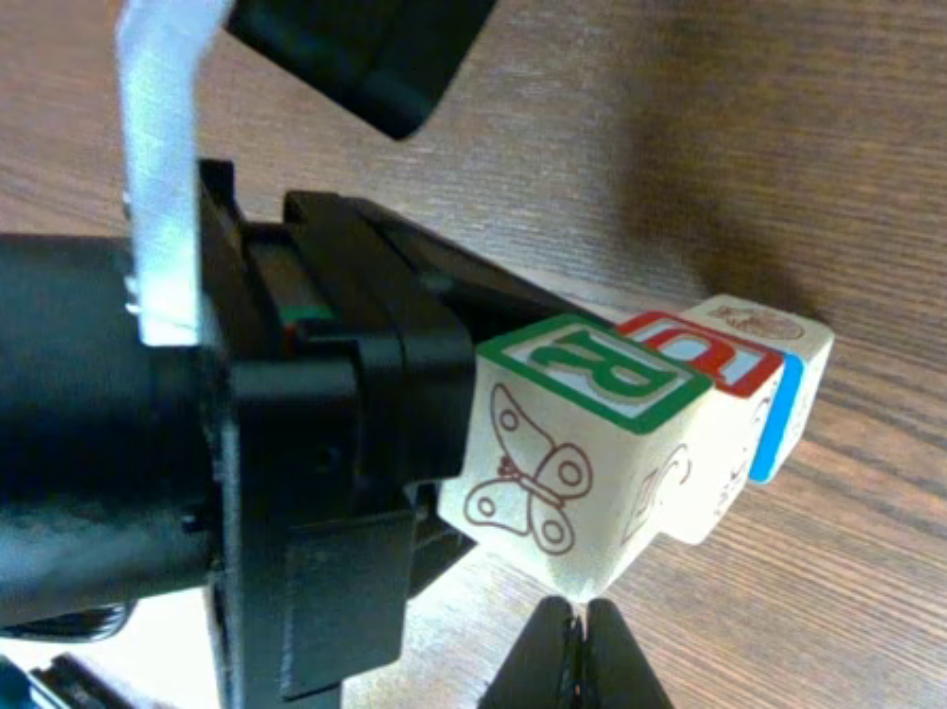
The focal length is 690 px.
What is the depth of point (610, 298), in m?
0.188
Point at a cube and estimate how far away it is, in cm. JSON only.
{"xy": [576, 470], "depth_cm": 9.8}
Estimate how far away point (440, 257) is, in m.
0.118
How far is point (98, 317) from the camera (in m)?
0.090
